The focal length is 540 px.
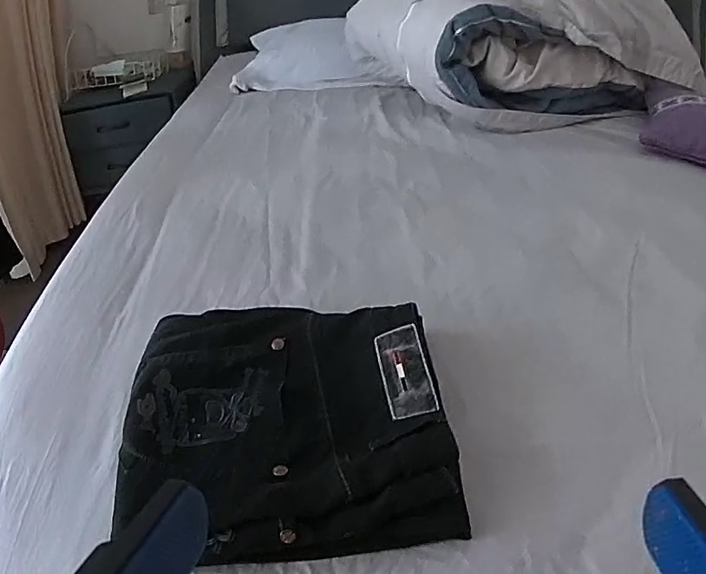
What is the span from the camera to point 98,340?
0.519 meters

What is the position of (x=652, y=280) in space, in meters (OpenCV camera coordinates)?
(0.336, -0.012, 0.534)

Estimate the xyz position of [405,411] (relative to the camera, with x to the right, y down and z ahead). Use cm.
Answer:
(3.6, 8.8, 36.9)

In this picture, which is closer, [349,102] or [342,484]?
[342,484]

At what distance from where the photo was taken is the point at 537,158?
0.799m

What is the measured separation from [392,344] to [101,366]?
0.964 feet

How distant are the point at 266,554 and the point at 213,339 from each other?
20.3 cm

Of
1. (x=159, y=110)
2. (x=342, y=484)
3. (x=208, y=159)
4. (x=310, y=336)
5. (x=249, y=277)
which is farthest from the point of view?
(x=159, y=110)

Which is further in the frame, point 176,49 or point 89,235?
point 176,49

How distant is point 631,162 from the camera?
30.99 inches

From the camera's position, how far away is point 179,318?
0.480 m

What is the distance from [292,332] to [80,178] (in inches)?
61.44

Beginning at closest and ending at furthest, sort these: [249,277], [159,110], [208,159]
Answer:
[249,277] < [208,159] < [159,110]

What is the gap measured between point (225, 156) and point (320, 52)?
0.529 metres

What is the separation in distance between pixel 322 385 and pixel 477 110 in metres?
0.678

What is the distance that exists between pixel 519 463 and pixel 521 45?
831mm

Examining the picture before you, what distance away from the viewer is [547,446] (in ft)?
1.239

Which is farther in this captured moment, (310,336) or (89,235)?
(89,235)

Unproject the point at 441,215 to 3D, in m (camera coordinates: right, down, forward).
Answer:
(0.111, -0.091, 0.667)

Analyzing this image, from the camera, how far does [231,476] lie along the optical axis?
0.340 metres

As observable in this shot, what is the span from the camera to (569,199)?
689 mm

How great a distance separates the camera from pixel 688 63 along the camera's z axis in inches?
37.89

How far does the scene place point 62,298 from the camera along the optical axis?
0.587m
